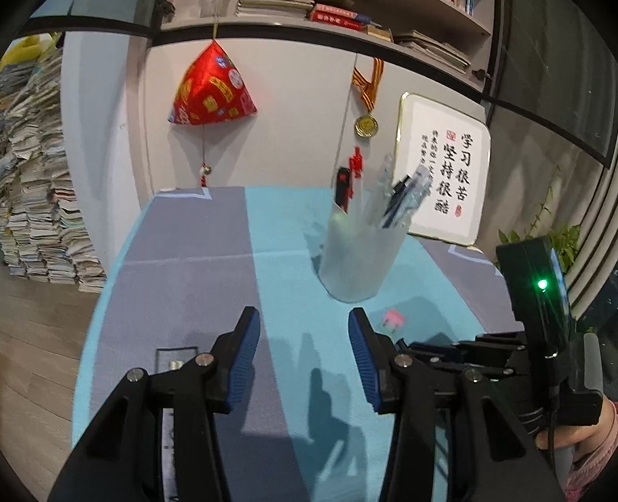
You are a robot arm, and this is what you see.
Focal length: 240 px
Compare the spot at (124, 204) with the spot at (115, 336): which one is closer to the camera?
the spot at (115, 336)
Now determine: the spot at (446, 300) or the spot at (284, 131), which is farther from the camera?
the spot at (284, 131)
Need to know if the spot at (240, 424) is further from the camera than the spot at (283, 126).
no
